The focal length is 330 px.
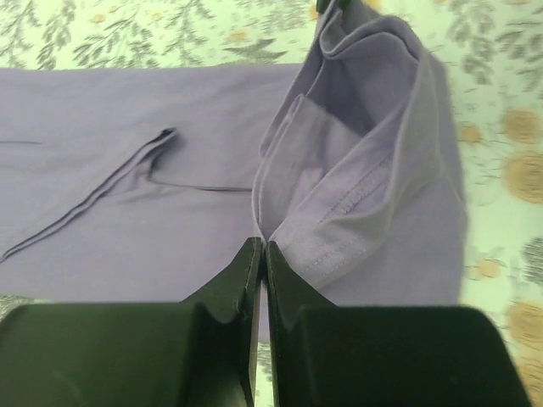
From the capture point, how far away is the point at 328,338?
32 mm

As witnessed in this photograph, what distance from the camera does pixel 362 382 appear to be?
2.9cm

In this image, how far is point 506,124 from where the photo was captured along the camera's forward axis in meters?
0.255

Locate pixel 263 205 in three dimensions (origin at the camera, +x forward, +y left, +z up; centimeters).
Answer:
(17.7, 0.1, 0.1)

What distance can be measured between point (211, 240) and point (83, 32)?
0.902 feet

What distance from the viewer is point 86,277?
0.914 feet

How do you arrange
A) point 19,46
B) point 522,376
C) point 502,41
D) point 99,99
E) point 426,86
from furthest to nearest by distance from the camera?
point 19,46 → point 99,99 → point 502,41 → point 522,376 → point 426,86

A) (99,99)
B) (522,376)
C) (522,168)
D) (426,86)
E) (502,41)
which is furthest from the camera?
(99,99)

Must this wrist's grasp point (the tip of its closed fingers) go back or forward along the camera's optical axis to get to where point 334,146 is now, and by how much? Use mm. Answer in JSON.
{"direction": "forward", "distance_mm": 39}

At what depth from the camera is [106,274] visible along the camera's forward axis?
0.277m

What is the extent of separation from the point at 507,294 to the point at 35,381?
10.82 inches

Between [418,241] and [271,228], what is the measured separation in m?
0.120

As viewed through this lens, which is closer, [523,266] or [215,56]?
[523,266]

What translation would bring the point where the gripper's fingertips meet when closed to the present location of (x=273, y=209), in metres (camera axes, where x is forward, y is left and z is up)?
(0.026, -0.006, 0.016)

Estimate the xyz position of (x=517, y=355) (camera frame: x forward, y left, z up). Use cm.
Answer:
(21.5, -16.6, -9.8)

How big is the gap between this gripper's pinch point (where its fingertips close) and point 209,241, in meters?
0.128

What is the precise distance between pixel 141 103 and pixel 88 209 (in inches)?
4.31

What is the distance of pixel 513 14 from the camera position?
27.8 cm

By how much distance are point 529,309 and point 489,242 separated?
0.161 ft

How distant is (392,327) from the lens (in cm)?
3.2

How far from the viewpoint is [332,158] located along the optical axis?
0.617ft

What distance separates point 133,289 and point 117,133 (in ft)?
0.478

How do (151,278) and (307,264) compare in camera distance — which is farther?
(151,278)

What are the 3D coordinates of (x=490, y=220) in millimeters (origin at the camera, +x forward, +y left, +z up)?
(239, -164, -10)

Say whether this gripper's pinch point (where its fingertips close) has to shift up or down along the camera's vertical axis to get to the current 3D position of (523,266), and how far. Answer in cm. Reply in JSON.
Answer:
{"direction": "down", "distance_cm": 2.4}

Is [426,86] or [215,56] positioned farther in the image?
[215,56]

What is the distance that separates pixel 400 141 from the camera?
0.141m
